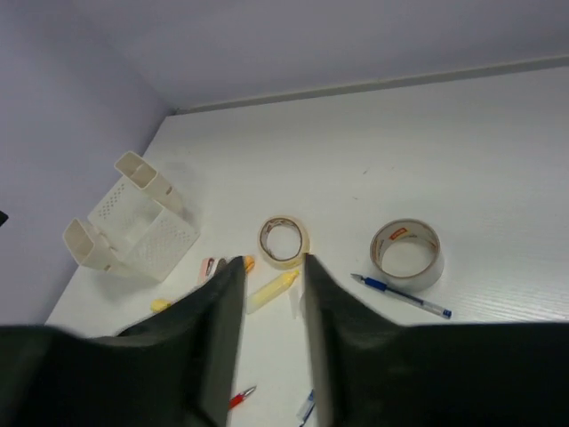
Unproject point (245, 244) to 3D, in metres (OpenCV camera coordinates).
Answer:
(-0.070, 0.049, 0.614)

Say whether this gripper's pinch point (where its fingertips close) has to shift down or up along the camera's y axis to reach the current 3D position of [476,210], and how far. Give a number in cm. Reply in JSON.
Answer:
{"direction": "up", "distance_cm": 2.7}

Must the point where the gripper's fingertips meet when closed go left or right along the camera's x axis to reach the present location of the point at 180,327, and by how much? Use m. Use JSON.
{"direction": "left", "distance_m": 0.017}

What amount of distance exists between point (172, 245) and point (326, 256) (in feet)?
0.966

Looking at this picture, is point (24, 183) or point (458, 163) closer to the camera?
point (458, 163)

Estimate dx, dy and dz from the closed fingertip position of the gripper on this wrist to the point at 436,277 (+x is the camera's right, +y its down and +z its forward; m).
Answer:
(0.189, 0.056, 0.279)

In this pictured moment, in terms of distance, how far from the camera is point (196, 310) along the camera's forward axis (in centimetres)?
8.7

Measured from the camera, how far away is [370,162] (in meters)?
0.581

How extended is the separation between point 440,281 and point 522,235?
0.110 meters

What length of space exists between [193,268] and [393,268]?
359 mm

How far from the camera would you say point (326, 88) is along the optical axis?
0.761 metres

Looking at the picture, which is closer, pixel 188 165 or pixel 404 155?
pixel 404 155

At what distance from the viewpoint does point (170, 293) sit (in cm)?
64.0

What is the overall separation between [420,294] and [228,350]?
15.45 inches

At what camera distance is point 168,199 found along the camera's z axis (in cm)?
65.1

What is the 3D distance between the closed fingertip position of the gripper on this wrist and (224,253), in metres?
0.490

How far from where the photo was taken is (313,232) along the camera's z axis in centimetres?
56.1

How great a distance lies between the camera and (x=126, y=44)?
0.865 meters

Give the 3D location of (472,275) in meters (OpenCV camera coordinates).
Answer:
(0.225, 0.071, 0.422)

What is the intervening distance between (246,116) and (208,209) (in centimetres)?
25.0

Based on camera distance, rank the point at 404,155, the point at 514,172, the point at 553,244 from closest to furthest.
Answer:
the point at 553,244 < the point at 514,172 < the point at 404,155

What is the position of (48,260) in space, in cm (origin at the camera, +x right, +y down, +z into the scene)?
(-54.1, 10.0, 79.0)

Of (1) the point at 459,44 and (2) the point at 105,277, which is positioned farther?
(2) the point at 105,277

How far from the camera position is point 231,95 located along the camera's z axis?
2.962 ft

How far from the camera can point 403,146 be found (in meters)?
0.566

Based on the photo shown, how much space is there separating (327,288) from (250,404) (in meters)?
0.435

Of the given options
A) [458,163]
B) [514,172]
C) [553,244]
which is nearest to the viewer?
[553,244]
